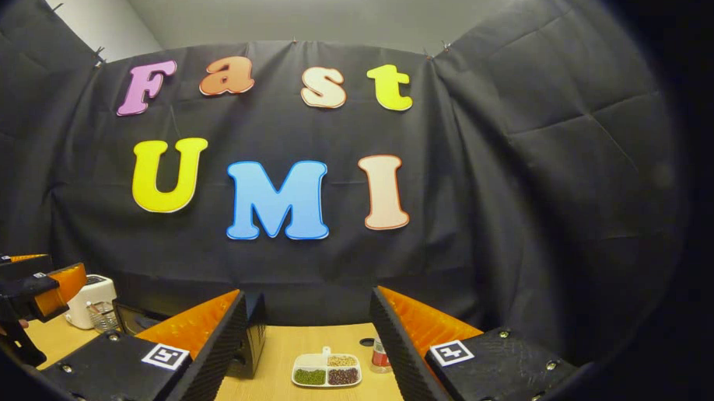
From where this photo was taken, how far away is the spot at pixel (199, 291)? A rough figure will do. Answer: About 67 cm from the camera.
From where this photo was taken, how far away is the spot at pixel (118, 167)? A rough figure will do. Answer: About 62 cm from the camera.
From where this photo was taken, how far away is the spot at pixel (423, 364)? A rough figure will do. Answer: About 7 cm from the camera.
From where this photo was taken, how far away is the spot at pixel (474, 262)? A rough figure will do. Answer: About 87 cm from the camera.
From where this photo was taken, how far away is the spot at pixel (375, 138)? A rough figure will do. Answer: About 88 cm from the camera.
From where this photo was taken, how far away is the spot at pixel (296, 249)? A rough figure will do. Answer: About 77 cm from the camera.
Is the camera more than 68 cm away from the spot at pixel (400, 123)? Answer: yep
